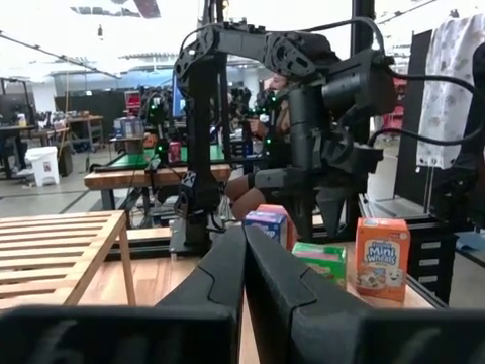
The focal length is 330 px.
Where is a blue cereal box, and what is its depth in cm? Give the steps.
Position in the image: (271, 221)
Edges: (250, 213), (287, 232)
Span in pixels = √((287 − 250)² + (232 − 213)²) = 42 px
Physical span ≈ 7.5 cm
Distance from the camera = focal length × physical span / span in pixels = 330 × 7.5 / 42 = 58.9 cm
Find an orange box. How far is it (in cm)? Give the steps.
Position in the image: (383, 233)
Edges: (378, 298), (384, 218)
Span in pixels = √((384 − 378)² + (298 − 218)²) = 80 px
Physical span ≈ 13.5 cm
Distance from the camera = focal length × physical span / span in pixels = 330 × 13.5 / 80 = 55.7 cm
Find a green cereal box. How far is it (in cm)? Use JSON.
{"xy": [322, 257], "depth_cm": 47.0}
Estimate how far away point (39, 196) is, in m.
4.324
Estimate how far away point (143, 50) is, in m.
5.025
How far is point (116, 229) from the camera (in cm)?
47.3
